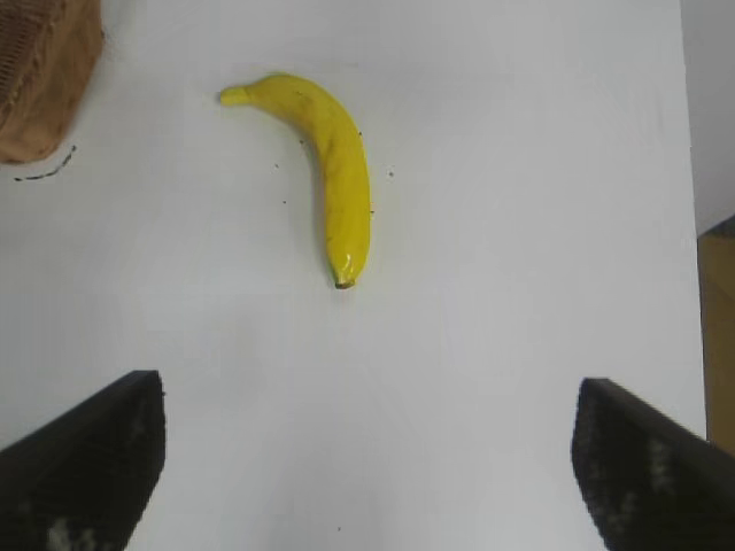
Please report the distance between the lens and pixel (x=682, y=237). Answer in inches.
18.0in.
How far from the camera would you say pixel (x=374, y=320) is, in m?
0.418m.
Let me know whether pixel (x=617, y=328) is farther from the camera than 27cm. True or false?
True.
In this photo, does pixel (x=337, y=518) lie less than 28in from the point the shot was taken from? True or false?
True.
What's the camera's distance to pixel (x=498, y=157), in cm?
47.3cm.
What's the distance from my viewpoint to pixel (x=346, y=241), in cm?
40.3cm.
